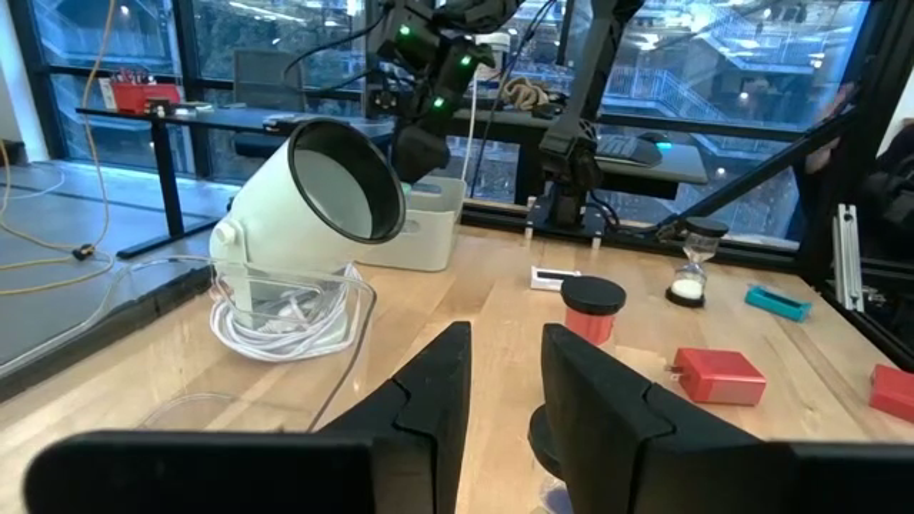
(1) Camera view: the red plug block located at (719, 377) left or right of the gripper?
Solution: right
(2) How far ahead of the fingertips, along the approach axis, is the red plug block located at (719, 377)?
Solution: 22.2 cm
